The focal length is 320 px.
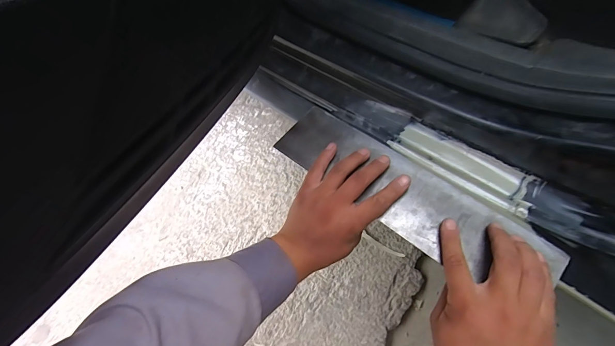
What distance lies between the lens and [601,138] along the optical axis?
285 millimetres

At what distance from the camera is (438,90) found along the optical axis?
0.379 metres

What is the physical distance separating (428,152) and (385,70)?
0.393 feet

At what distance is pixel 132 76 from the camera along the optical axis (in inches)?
6.75

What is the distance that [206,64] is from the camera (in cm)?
23.7

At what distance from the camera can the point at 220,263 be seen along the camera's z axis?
1.039 feet

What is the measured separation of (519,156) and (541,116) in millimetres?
45

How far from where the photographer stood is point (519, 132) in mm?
324

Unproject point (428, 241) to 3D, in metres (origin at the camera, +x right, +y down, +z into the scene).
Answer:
(0.129, 0.073, 0.339)

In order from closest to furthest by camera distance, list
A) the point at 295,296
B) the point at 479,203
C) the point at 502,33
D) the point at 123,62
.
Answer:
1. the point at 123,62
2. the point at 479,203
3. the point at 502,33
4. the point at 295,296

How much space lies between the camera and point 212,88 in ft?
0.850

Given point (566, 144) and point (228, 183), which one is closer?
point (566, 144)

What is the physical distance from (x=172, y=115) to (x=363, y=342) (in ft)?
1.681

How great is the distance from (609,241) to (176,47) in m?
0.389

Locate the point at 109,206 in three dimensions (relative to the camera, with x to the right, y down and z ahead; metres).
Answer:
(-0.124, 0.021, 0.199)

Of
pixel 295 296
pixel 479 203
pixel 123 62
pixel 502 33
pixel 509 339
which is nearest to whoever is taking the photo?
pixel 123 62

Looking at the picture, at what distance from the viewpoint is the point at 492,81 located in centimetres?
35.1

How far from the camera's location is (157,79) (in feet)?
0.629

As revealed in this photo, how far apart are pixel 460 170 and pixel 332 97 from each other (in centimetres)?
19.5

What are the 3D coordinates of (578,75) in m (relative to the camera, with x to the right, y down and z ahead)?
(0.267, -0.096, 0.314)

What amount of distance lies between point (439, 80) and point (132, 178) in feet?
1.134

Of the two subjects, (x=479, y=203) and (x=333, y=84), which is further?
(x=333, y=84)

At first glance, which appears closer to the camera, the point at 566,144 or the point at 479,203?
the point at 566,144
